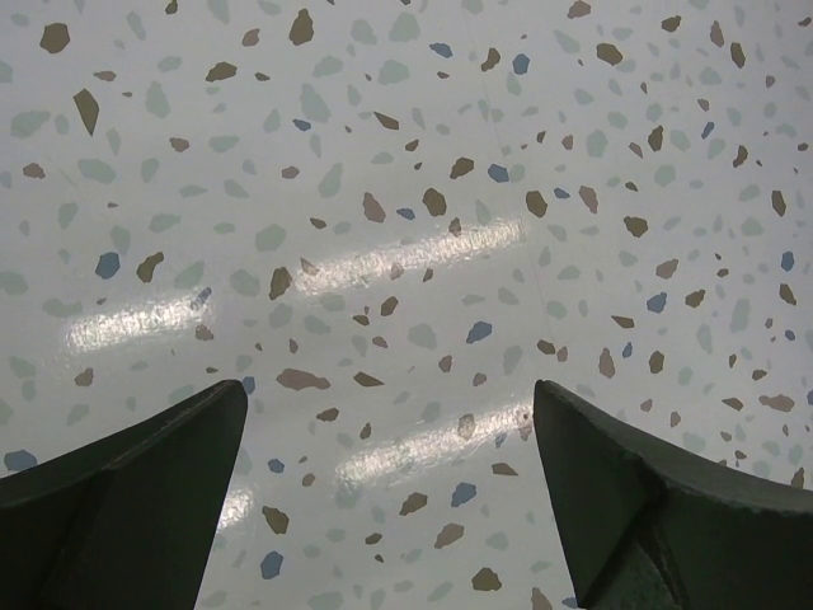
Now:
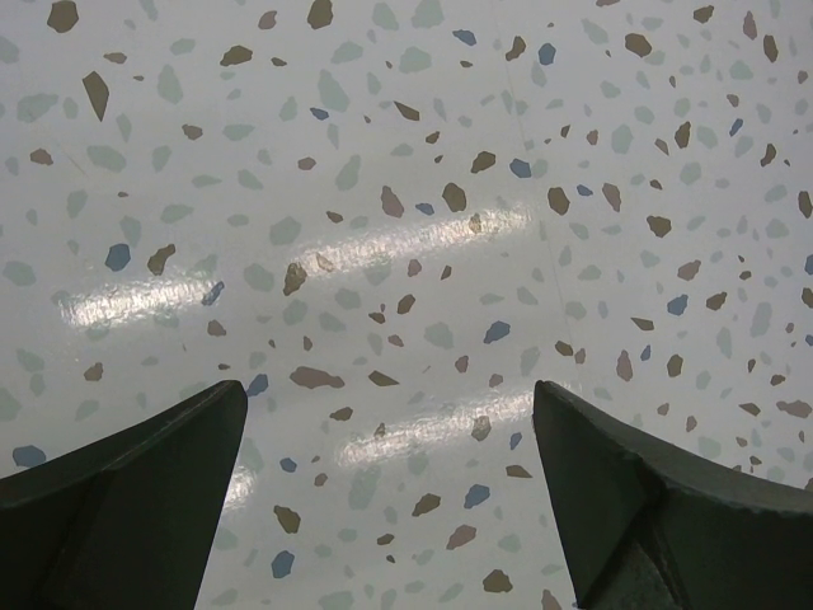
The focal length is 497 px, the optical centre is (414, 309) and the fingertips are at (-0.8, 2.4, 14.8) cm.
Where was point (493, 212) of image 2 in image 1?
[473, 216]
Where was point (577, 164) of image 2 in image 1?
[553, 168]
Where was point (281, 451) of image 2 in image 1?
[269, 452]
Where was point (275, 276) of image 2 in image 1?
[260, 281]
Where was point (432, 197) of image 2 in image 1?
[413, 202]
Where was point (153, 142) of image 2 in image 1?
[141, 155]
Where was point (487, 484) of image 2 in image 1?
[473, 482]
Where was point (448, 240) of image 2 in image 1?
[429, 243]
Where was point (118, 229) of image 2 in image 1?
[108, 238]
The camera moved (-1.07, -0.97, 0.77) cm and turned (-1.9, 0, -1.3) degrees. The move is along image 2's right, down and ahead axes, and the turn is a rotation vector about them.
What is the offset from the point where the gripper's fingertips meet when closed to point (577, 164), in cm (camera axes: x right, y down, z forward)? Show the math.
In image 1: (553, 168)
Lens distortion: small
With the camera's turn undone = (553, 168) rotated by (1.9, 0, 1.3) degrees = (558, 153)
Parallax in x = 558 - 577 = -19 px
Pixels from centre = 558 - 414 = 144 px
Depth = (focal length * move right - pixels from centre * move ahead) / parallax = (497 * (-1.07) - 144 * 0.77) / (-19) = (-531.79 - 110.88) / (-19) = -642.67 / (-19) = 33.8 cm
Right of the camera = (x - centre x) * depth / focal length = (577 - 414) * 33.8 / 497 = 11.1 cm
Down from the camera = (y - centre y) * depth / focal length = (164 - 309) * 33.8 / 497 = -9.9 cm
Offset = (right, down, depth) - fingertips = (11.1, -9.9, 33.8) - (-0.8, 2.4, 14.8) = (11.9, -12.3, 19.0) cm
If I closed now, would that point be between the fingertips? no
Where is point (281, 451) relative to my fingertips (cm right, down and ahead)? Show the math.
In image 1: (269, 452)
Lens distortion: small
With the camera's turn undone = (269, 452) rotated by (1.9, 0, 1.3) degrees = (267, 431)
Parallax in y = 431 - 451 = -20 px
Pixels from centre = 431 - 309 = 122 px
Depth = (focal length * move down - pixels from centre * move ahead) / parallax = (497 * (-0.97) - 122 * 0.77) / (-20) = (-482.09 - 93.94) / (-20) = -576.03 / (-20) = 28.8 cm
Right of the camera = (x - centre x) * depth / focal length = (281 - 414) * 28.8 / 497 = -7.7 cm
Down from the camera = (y - centre y) * depth / focal length = (451 - 309) * 28.8 / 497 = 8.2 cm
Offset = (right, down, depth) - fingertips = (-7.7, 8.2, 28.8) - (-0.8, 2.4, 14.8) = (-6.9, 5.8, 14.0) cm
If I closed now, would that point be between the fingertips? no
